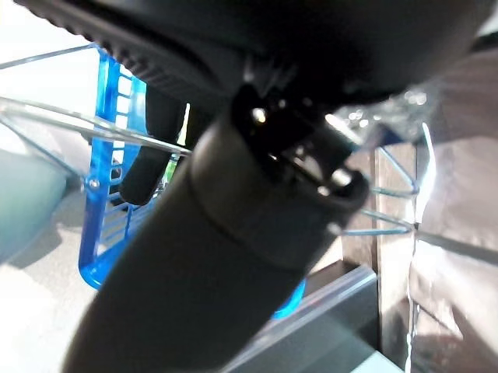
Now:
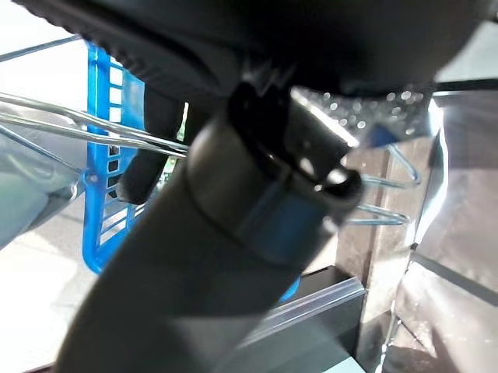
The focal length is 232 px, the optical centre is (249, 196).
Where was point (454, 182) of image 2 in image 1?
[440, 156]
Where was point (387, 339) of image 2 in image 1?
[409, 328]
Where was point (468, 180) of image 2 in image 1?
[452, 153]
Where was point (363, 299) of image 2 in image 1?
[378, 287]
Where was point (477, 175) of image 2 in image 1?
[460, 146]
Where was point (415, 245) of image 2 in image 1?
[417, 225]
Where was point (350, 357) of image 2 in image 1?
[376, 351]
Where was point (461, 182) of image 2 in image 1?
[447, 155]
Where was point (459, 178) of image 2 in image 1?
[444, 152]
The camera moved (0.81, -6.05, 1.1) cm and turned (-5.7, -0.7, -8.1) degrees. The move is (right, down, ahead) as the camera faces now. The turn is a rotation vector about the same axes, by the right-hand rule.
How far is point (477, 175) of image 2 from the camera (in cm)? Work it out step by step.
Match in image 1: (460, 146)
Lens distortion: too large to triangulate
Depth ≈ 58.8 cm
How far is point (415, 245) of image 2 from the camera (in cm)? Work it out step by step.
Match in image 1: (417, 225)
Lens distortion: small
With the camera's turn undone = (417, 225) rotated by (5.7, 0.7, 8.1) degrees = (415, 225)
Disparity in y = 225 - 245 = -20 px
Pixels from centre = 225 - 196 = 29 px
Depth = (focal length * move down - pixels from centre * move ahead) / disparity = (232 * (-6.05) - 29 * 1.1) / (-20) = (-1403.6 - 31.9) / (-20) = -1435.5 / (-20) = 71.8 cm
